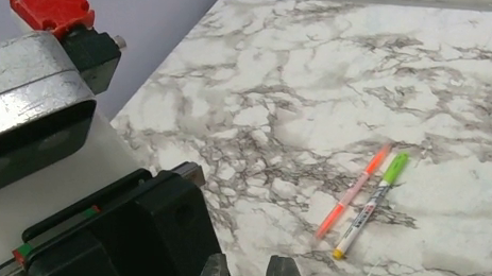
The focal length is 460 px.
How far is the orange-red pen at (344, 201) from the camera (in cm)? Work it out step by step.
Actual size ~ 13.8 cm
Endpoints: (317, 237), (390, 144)
Size in the image = sqrt((390 - 317)**2 + (237 - 144)**2) = 118 px
Depth = focal length * actual size / size in the image = 460 * 13.8 / 118 = 53.8 cm
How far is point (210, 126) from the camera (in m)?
0.666
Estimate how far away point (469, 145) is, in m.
0.492
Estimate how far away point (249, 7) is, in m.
0.809
